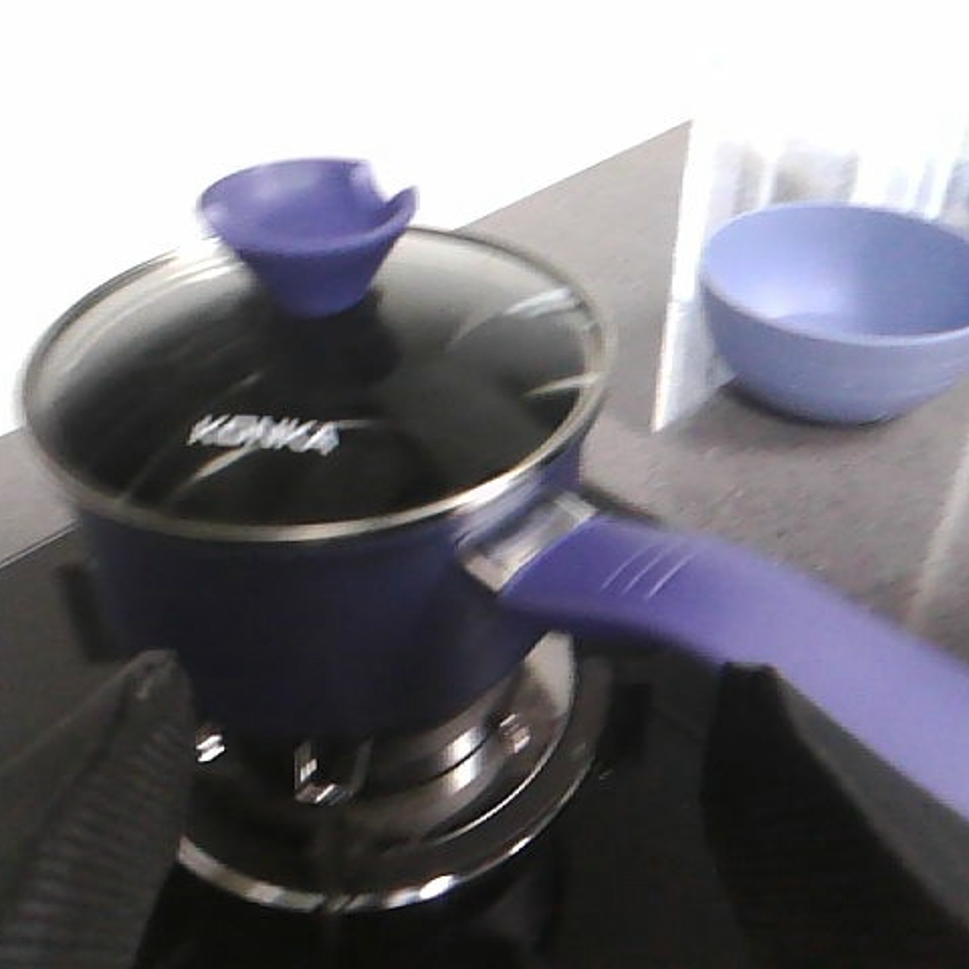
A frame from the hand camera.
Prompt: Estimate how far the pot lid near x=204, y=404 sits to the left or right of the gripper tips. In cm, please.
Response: Left: 6.4 cm

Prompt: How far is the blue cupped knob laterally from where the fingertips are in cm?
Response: Left: 3.1 cm

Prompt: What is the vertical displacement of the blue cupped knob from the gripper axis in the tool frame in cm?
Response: Up: 3.5 cm

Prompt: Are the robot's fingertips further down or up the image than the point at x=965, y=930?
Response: Up

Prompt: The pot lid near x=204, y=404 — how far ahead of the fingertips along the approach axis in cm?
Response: About 15.5 cm

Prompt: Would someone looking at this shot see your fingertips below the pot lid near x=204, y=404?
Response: Yes

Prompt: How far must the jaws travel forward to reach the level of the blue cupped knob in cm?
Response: About 19.4 cm

